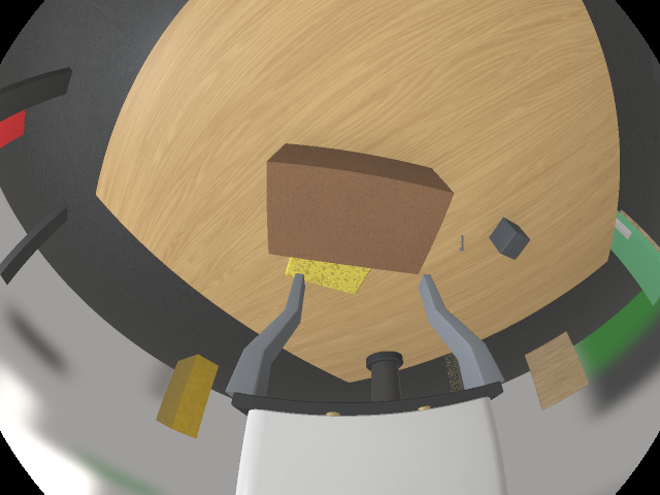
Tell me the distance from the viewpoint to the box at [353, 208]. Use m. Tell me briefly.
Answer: I'd estimate 0.202 m.
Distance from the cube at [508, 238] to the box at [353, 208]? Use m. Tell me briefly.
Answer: I get 0.218 m.
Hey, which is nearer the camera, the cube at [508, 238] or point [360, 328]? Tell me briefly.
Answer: The cube at [508, 238].
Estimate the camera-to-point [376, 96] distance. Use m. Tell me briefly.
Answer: About 0.197 m.
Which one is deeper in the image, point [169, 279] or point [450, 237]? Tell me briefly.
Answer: Farther: point [169, 279]
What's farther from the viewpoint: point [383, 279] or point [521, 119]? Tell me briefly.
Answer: My answer is point [383, 279].
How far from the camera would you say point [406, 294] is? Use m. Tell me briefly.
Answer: I'd estimate 0.366 m.
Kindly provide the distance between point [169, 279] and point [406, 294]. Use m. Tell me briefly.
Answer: About 1.813 m apart.
